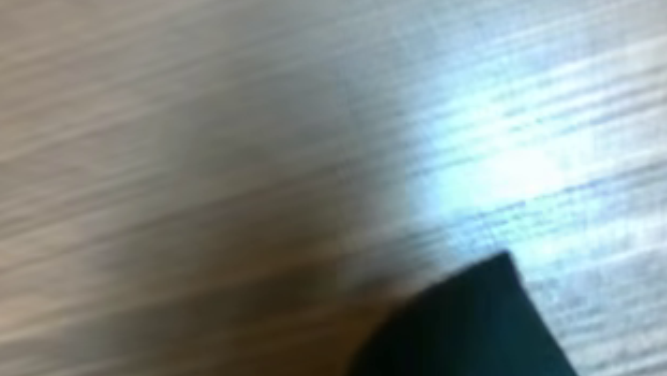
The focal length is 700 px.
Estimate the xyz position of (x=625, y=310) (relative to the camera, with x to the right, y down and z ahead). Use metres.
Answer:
(0.066, 0.028, 0.155)

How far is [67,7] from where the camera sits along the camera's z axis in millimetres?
164

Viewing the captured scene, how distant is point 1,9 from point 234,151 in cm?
6.4

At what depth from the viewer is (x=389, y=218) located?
0.521 feet

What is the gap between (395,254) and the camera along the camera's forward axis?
15.9 centimetres

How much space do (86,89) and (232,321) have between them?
6.3 centimetres

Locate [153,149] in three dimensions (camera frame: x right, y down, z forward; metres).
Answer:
(-0.042, -0.009, 0.162)

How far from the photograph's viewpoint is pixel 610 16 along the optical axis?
15.7 cm

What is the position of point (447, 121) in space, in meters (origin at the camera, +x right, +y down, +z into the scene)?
(0.026, -0.015, 0.158)

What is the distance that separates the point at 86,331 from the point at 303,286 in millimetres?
52

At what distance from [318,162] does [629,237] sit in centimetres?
7.2

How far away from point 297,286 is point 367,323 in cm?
1.8

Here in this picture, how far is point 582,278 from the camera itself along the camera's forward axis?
0.16 m

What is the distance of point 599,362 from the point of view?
0.509 ft

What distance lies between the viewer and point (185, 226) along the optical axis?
6.36 inches

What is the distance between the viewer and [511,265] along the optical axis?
0.16 metres

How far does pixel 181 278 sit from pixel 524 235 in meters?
0.08

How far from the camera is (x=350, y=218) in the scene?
0.523 ft
